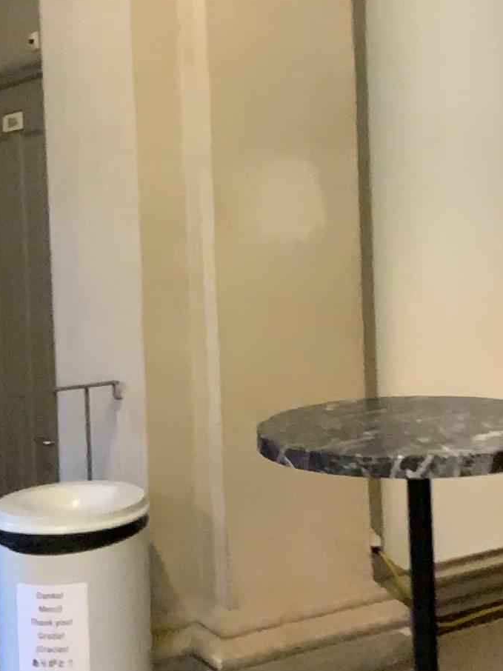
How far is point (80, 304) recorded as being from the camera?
13.9 feet

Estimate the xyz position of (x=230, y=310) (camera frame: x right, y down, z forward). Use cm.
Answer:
(-7, -8, 374)

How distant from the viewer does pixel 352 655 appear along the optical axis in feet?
13.0

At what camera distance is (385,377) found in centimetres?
440

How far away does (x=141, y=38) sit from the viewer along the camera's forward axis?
12.3ft

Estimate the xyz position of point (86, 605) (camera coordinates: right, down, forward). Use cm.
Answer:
(-46, 74, 338)

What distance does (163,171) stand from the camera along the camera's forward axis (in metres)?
3.75

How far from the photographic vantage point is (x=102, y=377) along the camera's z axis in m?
4.08

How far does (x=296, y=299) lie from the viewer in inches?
152

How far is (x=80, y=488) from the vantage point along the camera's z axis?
3.60 meters

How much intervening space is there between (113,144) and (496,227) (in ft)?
5.36

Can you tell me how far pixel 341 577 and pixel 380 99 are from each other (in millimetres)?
1692

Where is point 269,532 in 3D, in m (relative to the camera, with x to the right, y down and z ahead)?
(0.06, 0.63, 3.88)

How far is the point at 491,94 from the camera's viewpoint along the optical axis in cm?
456
